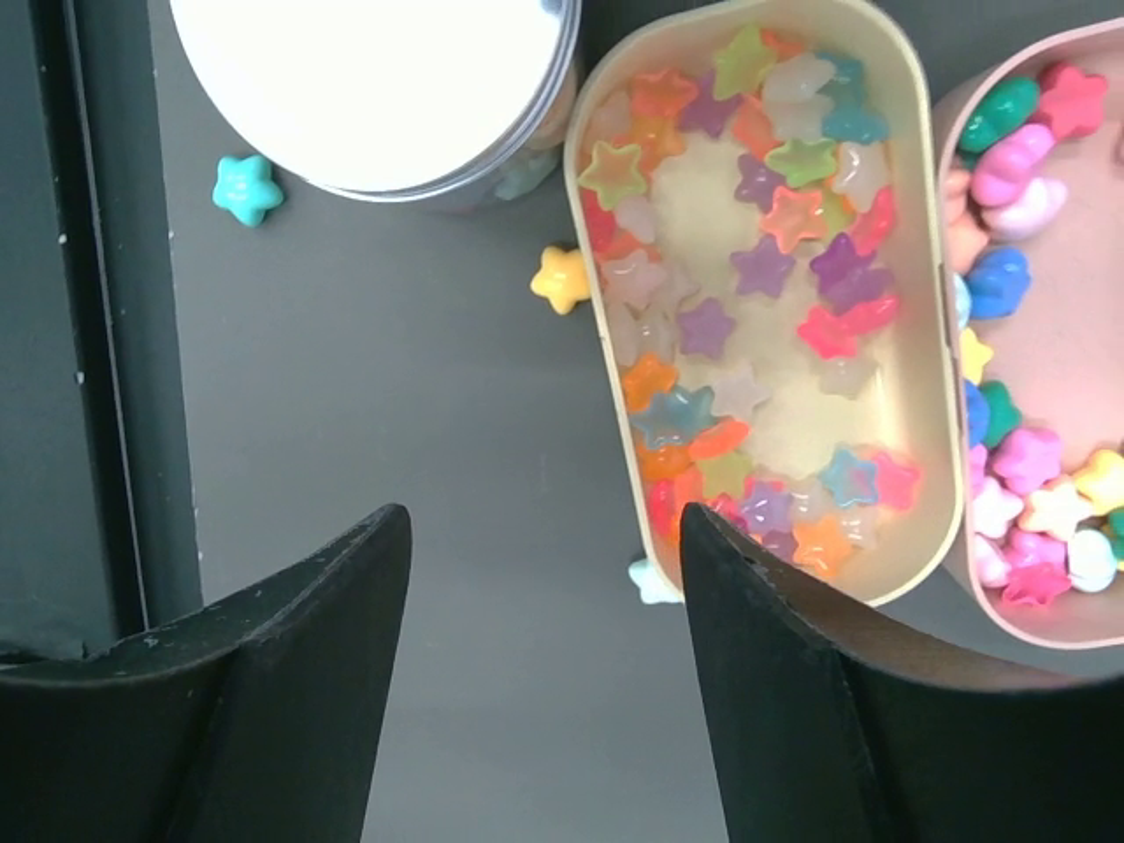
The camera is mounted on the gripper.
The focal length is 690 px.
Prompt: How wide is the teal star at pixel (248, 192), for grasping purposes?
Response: 2.3 centimetres

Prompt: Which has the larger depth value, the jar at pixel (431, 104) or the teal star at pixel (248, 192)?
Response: The teal star

